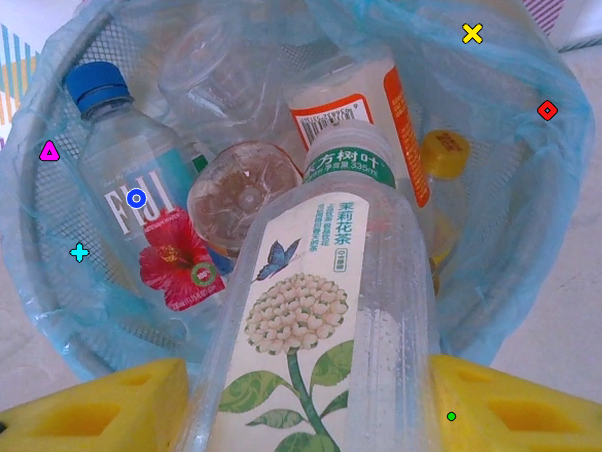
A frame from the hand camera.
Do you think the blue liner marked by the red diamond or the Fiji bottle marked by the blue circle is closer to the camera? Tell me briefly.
That's the blue liner.

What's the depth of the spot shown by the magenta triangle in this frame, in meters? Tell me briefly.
Around 0.219 m.

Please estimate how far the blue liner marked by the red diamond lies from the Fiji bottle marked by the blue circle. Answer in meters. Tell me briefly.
Around 0.188 m.

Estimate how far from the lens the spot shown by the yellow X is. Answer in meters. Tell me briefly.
The spot shown by the yellow X sits about 0.172 m away.

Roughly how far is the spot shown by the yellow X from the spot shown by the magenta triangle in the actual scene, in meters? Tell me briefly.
~0.221 m

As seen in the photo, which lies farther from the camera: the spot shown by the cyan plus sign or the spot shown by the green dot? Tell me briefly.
Probably the spot shown by the cyan plus sign.

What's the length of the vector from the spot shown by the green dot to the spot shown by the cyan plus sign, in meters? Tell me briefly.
roughly 0.188 m

